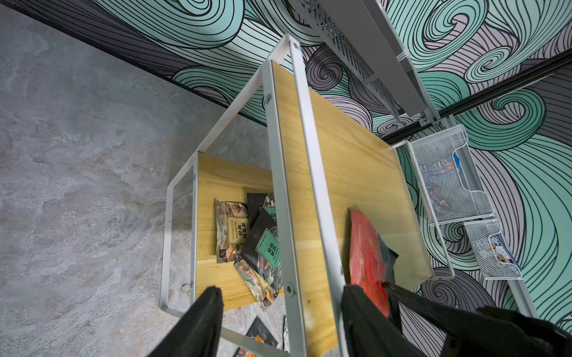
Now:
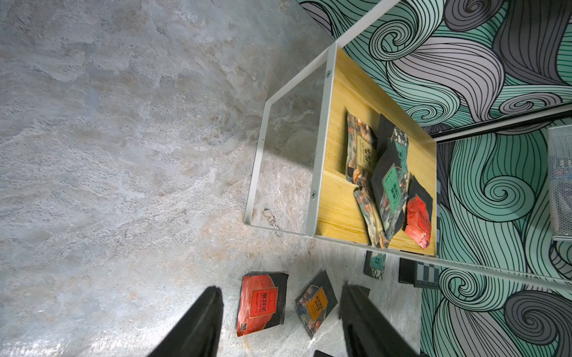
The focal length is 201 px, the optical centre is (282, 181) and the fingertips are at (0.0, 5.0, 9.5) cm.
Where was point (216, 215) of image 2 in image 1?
[127, 312]
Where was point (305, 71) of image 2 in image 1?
[186, 166]
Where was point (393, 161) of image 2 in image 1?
[265, 226]
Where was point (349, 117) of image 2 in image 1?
[220, 205]
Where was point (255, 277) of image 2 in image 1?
out of view
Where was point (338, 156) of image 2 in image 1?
[212, 242]
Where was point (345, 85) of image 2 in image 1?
[212, 181]
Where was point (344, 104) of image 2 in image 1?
[213, 197]
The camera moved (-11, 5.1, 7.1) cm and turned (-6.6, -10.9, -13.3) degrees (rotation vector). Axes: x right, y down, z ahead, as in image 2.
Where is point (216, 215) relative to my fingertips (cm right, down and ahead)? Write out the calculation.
In image 1: (127, 312)
Lens distortion: small
Without the rotation = (127, 312) rotated by (6.6, 10.9, 13.3) degrees = (168, 240)
Shift in x = 168 - 216 = -48 px
Pixels from centre = 168 - 282 = -114 px
Depth = (focal length × move right - pixels from centre × move ahead) / shift = (201 × (-11) - (-114) × 7.1) / (-48) = (-2211 - (-809.4)) / (-48) = -1401.6 / (-48) = 29.2 cm
Right of the camera ≈ -9.5 cm
Down from the camera ≈ 4.6 cm
From the fingertips = (right, down, depth) - fingertips = (-9.5, 4.6, 29.2) - (0.0, 5.0, 9.5) = (-9.5, -0.4, 19.7) cm
Between the fingers? no
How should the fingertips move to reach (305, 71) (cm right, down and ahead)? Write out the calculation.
In image 1: (186, 166)
Lens distortion: small
Without the rotation = (186, 166) rotated by (6.6, 10.9, 13.3) degrees = (236, 128)
Shift in x = 236 - 305 = -69 px
Pixels from centre = 236 - 282 = -46 px
Depth = (focal length × move right - pixels from centre × move ahead) / shift = (201 × (-11) - (-46) × 7.1) / (-69) = (-2211 - (-326.6)) / (-69) = -1884.4 / (-69) = 27.3 cm
Right of the camera ≈ 3.2 cm
Down from the camera ≈ -14.2 cm
From the fingertips = (right, down, depth) - fingertips = (3.2, -14.2, 27.3) - (0.0, 5.0, 9.5) = (3.2, -19.2, 17.8) cm
Between the fingers? no
